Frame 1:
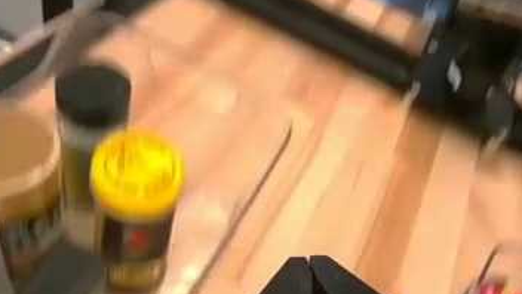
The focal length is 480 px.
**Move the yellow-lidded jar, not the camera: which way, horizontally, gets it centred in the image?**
right

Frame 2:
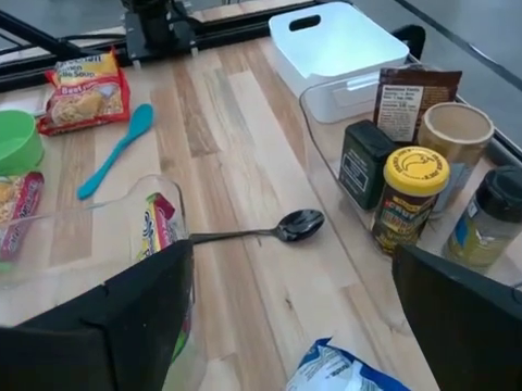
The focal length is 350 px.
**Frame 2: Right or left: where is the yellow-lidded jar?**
right

